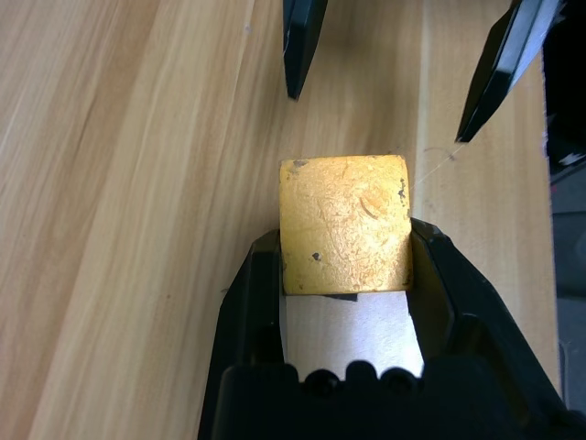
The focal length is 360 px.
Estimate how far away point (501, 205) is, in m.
0.246
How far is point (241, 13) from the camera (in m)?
0.297
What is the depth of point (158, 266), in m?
0.247
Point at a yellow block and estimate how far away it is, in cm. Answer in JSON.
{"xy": [344, 205], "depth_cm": 11.0}
